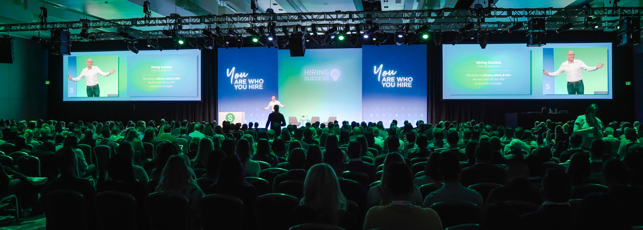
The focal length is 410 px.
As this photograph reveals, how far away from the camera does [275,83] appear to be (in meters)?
16.7

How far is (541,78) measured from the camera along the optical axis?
15.4 metres

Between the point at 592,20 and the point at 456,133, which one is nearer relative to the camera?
the point at 456,133

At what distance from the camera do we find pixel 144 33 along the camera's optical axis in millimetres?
15898

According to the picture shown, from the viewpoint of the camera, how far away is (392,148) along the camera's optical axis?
5094mm

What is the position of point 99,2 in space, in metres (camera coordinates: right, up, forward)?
(-6.57, 3.33, 12.09)

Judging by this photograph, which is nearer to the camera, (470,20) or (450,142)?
(450,142)

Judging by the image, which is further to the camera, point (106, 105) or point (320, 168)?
point (106, 105)

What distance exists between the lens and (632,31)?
1095 cm

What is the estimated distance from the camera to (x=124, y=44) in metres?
17.8

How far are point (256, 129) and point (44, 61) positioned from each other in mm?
13494

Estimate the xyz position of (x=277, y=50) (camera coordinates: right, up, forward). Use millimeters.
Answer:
(-1808, 2647, 16672)

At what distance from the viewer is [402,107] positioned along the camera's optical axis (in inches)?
640

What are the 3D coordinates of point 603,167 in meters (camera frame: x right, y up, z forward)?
(2.02, -0.38, 2.93)

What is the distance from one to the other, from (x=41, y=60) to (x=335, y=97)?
13.6 meters

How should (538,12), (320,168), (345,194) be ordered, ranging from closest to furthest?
(320,168) < (345,194) < (538,12)

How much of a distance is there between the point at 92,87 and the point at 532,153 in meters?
17.6

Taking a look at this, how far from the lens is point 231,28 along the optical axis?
45.0ft

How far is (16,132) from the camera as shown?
6.93 m

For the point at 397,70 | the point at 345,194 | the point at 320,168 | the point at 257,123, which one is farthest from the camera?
the point at 397,70

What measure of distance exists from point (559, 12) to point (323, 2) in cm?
705

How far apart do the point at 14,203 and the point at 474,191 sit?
17.5ft

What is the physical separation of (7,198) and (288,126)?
5694 millimetres
